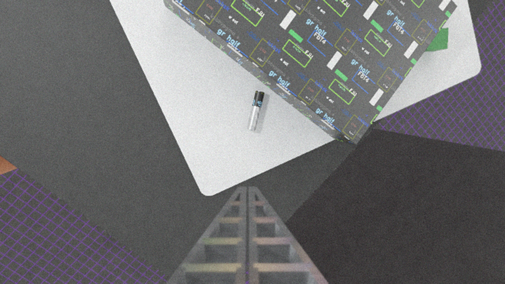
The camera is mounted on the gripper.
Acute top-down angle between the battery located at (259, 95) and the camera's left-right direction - 76°
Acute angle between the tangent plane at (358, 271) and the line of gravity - 0°
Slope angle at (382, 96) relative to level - 0°
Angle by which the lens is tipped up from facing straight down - 14°
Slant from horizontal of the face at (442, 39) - 0°
